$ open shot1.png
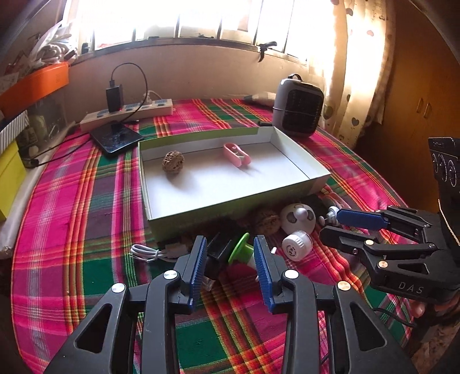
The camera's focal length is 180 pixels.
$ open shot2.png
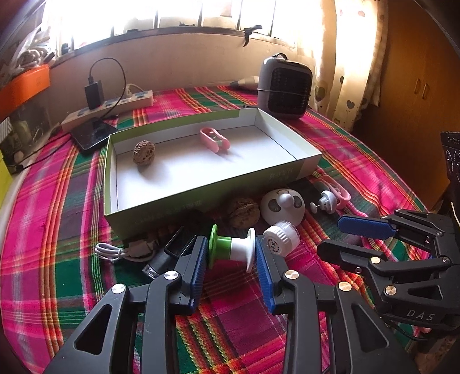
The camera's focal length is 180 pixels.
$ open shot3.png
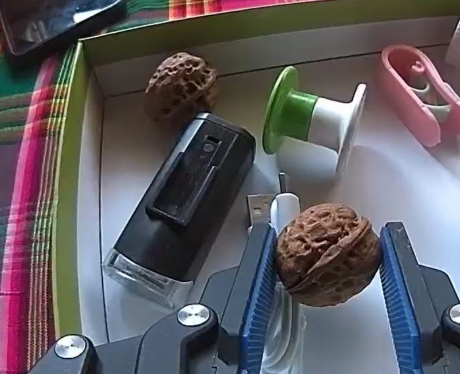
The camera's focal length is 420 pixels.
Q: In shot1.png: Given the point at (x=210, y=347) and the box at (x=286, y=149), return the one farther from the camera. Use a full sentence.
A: When the point at (x=210, y=347) and the box at (x=286, y=149) are compared by camera distance, the farther is the box at (x=286, y=149).
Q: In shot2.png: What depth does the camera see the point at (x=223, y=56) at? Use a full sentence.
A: The point at (x=223, y=56) is at a depth of 49.6cm.
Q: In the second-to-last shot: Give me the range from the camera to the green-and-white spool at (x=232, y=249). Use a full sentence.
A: In camera coordinates, the green-and-white spool at (x=232, y=249) has a depth of 11.2cm.
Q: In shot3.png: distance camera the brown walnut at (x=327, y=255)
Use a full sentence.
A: The brown walnut at (x=327, y=255) sits 10.7cm from the camera.
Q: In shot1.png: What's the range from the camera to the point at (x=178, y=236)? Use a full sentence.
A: From where the picture was taken, the point at (x=178, y=236) is about 16.4cm away.
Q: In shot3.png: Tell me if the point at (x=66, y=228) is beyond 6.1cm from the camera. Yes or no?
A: yes
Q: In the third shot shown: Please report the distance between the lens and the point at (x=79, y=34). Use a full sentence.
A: The distance between the lens and the point at (x=79, y=34) is 21.4cm.
